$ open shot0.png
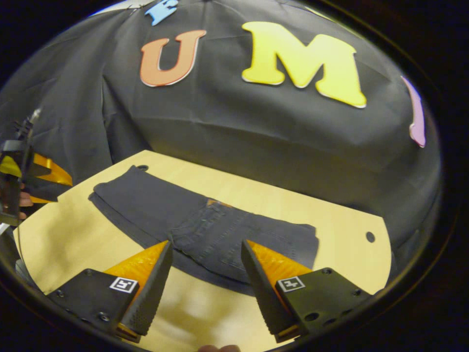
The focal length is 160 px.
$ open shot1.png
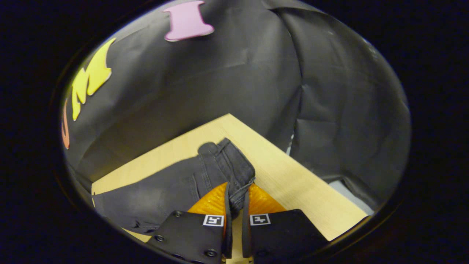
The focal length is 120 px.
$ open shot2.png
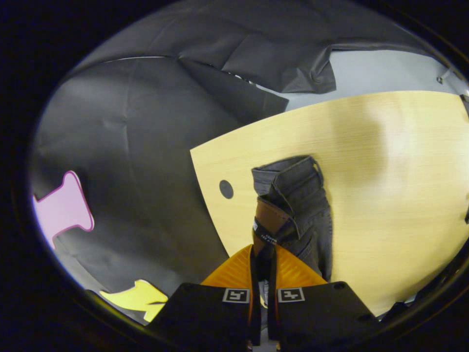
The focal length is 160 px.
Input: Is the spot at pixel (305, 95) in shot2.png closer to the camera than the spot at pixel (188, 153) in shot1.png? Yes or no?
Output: No.
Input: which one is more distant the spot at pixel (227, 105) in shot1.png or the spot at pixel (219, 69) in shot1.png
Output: The spot at pixel (227, 105) in shot1.png.
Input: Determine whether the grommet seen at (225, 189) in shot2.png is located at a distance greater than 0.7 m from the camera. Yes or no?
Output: No.
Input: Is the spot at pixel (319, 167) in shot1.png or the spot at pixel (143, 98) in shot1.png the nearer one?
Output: The spot at pixel (143, 98) in shot1.png.
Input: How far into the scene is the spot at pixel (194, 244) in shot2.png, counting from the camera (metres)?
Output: 0.485 m.
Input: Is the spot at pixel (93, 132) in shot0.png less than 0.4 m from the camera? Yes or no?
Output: No.
